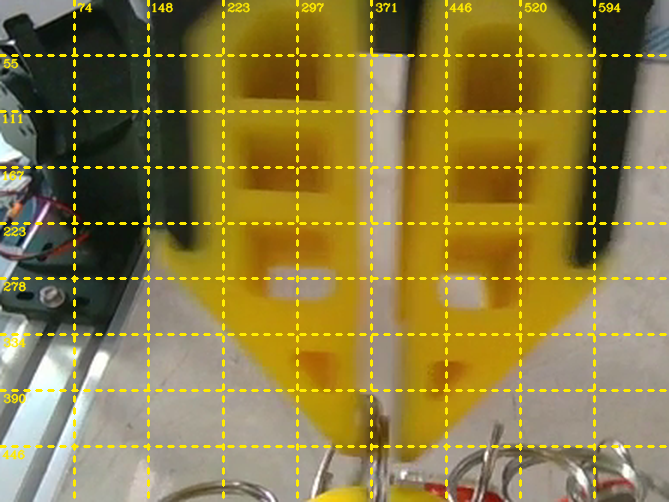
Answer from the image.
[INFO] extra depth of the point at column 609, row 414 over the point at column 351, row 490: 27.6 cm
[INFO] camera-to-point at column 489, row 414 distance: 36.5 cm
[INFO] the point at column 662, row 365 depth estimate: 38.3 cm
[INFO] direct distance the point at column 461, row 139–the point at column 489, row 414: 31.1 cm
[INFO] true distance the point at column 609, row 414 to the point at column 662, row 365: 5.0 cm
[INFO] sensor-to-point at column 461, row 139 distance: 8.0 cm
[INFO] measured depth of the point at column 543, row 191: 8.1 cm
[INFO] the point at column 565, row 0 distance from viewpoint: 7.7 cm
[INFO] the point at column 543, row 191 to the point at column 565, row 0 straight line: 2.2 cm
